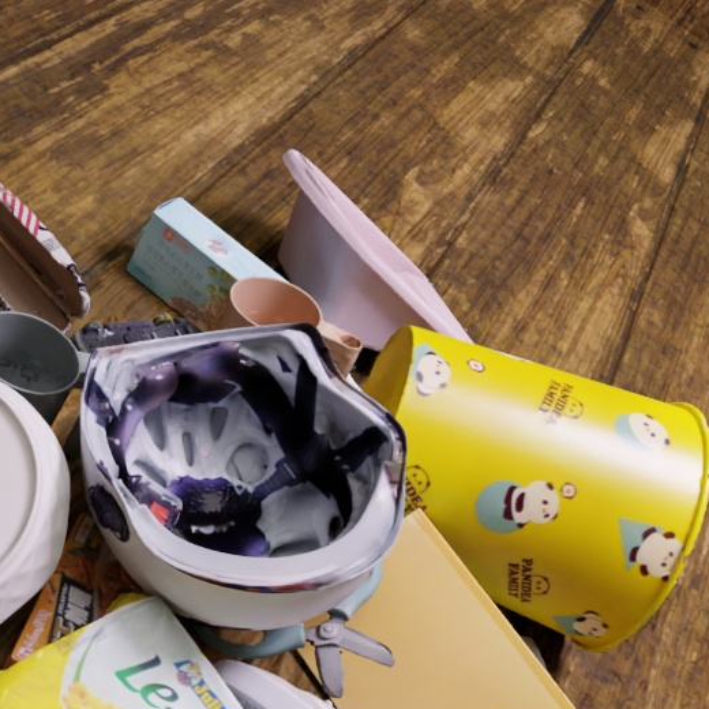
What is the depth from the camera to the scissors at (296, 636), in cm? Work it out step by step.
Opposite edges: (189, 630), (383, 570)
True size parallel to the image plane: about 15.3 cm
Apparent size = sqrt((383 - 189)^2 + (630 - 570)^2) = 203 px
Focal length: about 1250 px
Depth = focal length * true size / apparent size = 1250 * 15.3 / 203 = 94.2 cm
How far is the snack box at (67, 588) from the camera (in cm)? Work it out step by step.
Opposite edges: (7, 664), (131, 579)
True size parallel to the image plane: about 10.8 cm
Apparent size = sqrt((131 - 7)^2 + (664 - 579)^2) = 150 px
Depth = focal length * true size / apparent size = 1250 * 10.8 / 150 = 90.0 cm
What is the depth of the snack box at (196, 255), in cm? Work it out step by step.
Opposite edges: (176, 198), (284, 282)
True size parallel to the image plane: about 13.0 cm
Apparent size = sqrt((284 - 176)^2 + (282 - 198)^2) = 137 px
Depth = focal length * true size / apparent size = 1250 * 13.0 / 137 = 118.6 cm
